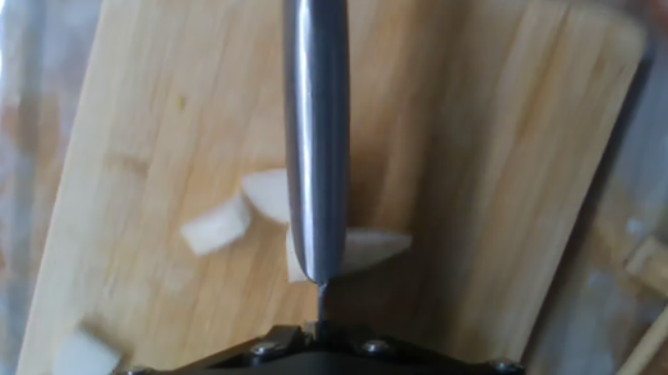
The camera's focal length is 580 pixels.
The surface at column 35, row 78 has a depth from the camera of 279 mm.
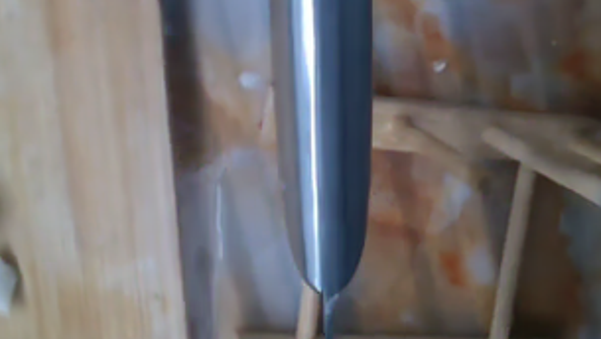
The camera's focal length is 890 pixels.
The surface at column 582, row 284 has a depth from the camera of 437 mm.
